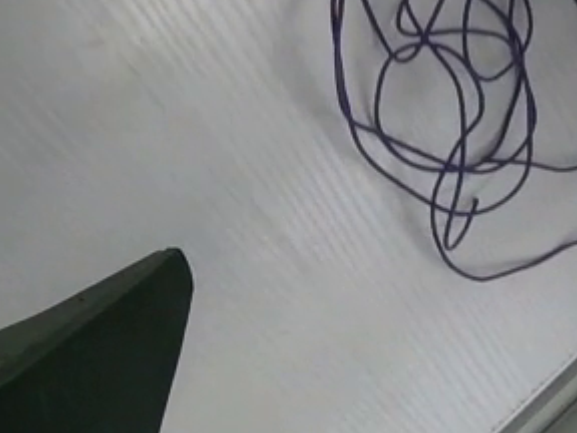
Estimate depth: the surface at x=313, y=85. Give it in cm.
About 28.1 cm

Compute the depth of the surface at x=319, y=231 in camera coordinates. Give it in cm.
About 29.5 cm

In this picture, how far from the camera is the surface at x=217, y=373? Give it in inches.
About 11.7 in

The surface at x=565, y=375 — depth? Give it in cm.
About 34.7 cm

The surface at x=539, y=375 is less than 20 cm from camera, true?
No

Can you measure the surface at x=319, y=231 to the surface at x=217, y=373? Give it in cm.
About 6.3 cm

